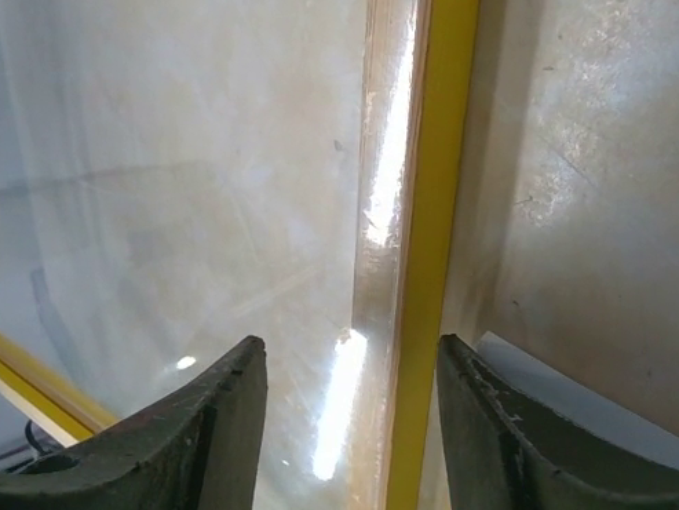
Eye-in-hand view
Question: How far is the spot at pixel x=321, y=280 from me, looking through this camera?
Answer: 20.2 centimetres

Question: Tell me the distance from the camera to the spot at pixel x=185, y=451.
Answer: 8.1 centimetres

Question: When you look at this photo, can you tell me which of the two, the spot at pixel x=192, y=190 or the spot at pixel x=595, y=161, is positioned farther away from the camera that took it?
Answer: the spot at pixel x=192, y=190

Question: depth of the spot at pixel x=478, y=29
Answer: 12.4 centimetres

